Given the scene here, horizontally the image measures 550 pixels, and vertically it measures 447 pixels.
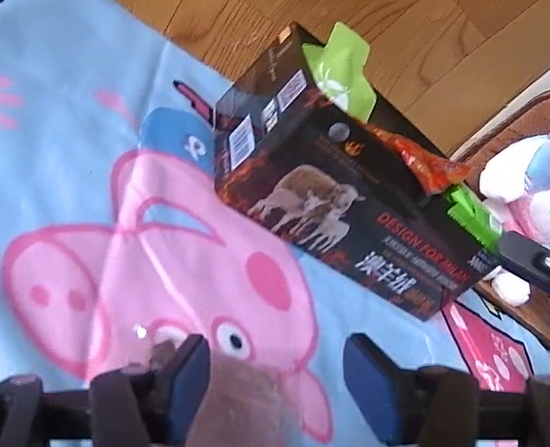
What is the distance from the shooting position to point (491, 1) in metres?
0.442

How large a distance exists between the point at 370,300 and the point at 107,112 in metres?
0.203

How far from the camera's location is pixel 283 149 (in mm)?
263

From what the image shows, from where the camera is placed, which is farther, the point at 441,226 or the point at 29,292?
the point at 441,226

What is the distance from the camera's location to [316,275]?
0.301 metres

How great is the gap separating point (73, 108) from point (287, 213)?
131 millimetres

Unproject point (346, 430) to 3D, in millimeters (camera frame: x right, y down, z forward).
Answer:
(34, 100, 229)

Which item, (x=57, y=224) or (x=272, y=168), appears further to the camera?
(x=272, y=168)

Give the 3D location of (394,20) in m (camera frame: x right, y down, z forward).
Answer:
(0.116, -0.197, 0.459)

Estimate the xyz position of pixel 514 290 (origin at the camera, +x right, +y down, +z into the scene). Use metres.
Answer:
(0.282, 0.079, 0.550)

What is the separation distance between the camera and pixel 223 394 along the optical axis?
18.8 centimetres

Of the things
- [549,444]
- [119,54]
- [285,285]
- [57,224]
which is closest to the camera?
[549,444]

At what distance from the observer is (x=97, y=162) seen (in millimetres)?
224

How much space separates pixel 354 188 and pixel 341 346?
3.48 inches

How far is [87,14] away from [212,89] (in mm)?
112

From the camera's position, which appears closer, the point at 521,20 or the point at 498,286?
the point at 521,20

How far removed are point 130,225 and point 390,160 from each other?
145 millimetres

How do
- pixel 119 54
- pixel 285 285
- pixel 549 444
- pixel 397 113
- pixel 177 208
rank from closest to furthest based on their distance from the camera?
pixel 549 444
pixel 177 208
pixel 285 285
pixel 119 54
pixel 397 113

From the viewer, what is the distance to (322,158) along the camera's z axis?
0.270m

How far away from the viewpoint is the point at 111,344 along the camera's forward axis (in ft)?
0.559

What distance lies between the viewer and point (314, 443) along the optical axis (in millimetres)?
209

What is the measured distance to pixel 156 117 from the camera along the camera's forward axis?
285 mm

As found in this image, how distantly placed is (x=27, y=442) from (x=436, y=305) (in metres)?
0.332
